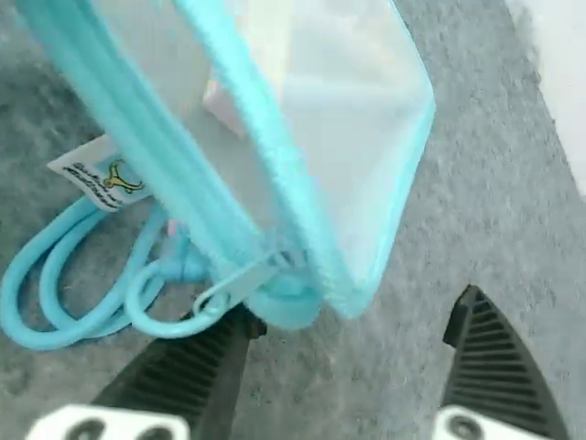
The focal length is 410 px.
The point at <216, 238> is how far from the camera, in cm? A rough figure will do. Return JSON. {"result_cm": 9}
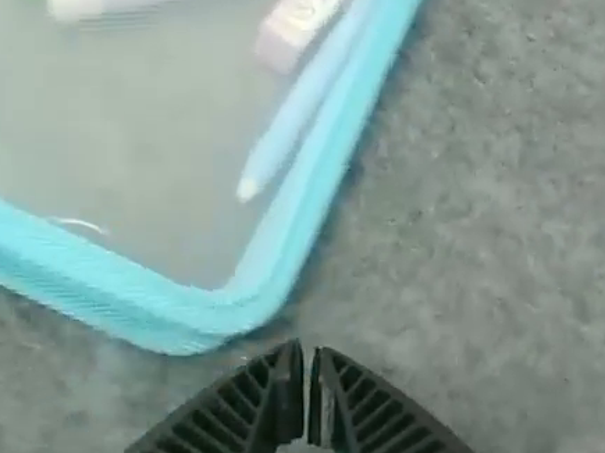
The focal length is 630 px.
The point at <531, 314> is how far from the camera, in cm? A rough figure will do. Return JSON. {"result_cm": 20}
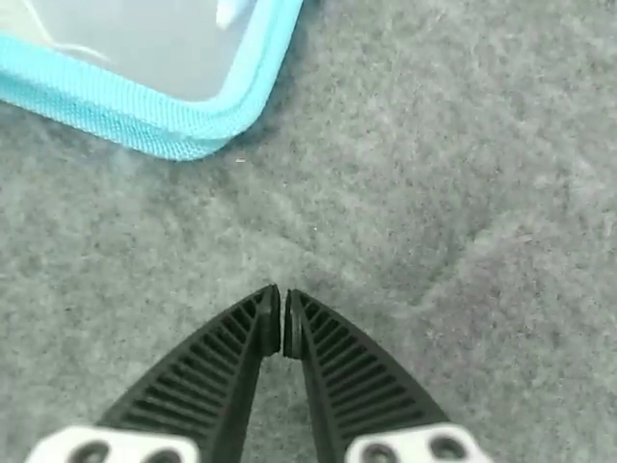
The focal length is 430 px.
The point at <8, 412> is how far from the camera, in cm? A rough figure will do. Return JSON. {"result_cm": 12}
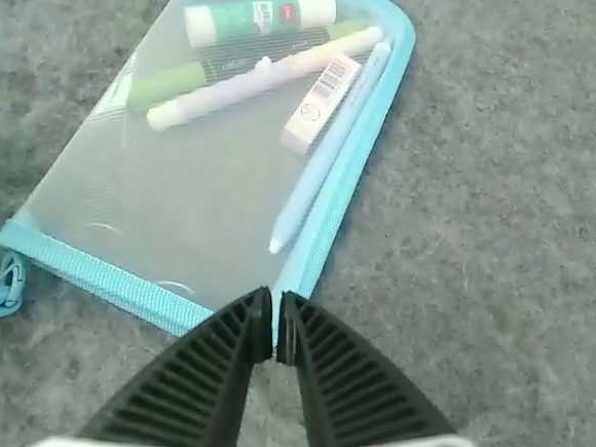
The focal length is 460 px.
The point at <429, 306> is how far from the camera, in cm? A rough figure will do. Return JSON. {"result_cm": 23}
